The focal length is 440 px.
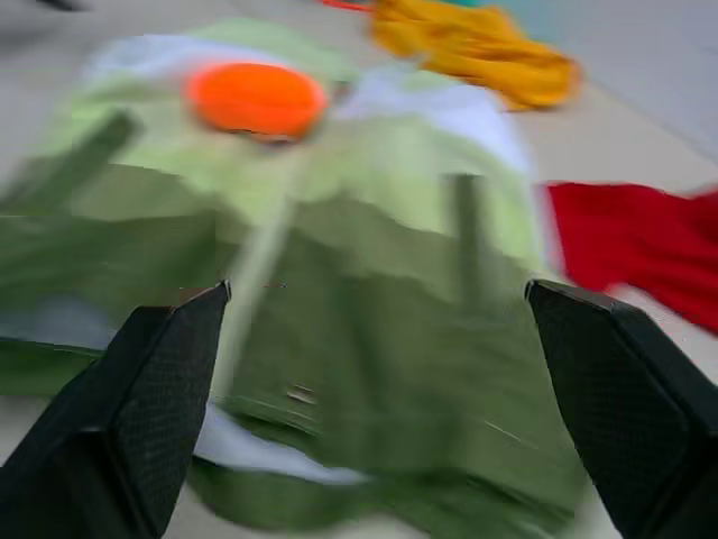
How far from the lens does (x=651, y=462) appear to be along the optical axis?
0.06 metres

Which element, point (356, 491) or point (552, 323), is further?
point (356, 491)

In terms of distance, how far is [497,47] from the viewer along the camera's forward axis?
1.514 ft

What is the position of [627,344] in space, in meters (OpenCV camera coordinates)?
(0.043, 0.012, 0.068)

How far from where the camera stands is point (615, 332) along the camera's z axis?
7.0 cm

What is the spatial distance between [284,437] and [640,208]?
298 millimetres

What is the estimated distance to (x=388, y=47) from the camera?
0.51 meters

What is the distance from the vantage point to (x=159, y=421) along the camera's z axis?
67 millimetres

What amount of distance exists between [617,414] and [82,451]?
0.253 ft

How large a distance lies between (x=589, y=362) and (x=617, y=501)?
0.073 feet

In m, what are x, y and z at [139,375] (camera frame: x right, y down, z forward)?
(-0.030, 0.015, 0.062)

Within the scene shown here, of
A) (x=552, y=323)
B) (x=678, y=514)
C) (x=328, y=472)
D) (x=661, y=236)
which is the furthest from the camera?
(x=661, y=236)

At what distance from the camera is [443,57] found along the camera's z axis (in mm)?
469

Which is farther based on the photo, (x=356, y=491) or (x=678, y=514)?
(x=356, y=491)

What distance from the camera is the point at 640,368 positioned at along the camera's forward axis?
2.55 inches

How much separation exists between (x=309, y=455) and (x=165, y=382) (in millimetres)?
96

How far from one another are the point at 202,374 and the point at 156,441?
0.02 m

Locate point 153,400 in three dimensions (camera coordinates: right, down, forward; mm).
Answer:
(-30, 19, 65)

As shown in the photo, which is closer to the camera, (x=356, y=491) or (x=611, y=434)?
(x=611, y=434)

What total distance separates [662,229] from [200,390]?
0.33 metres

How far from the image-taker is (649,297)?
0.910 ft

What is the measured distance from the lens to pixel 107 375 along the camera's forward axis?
0.201 feet

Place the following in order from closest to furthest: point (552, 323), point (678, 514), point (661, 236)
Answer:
1. point (678, 514)
2. point (552, 323)
3. point (661, 236)
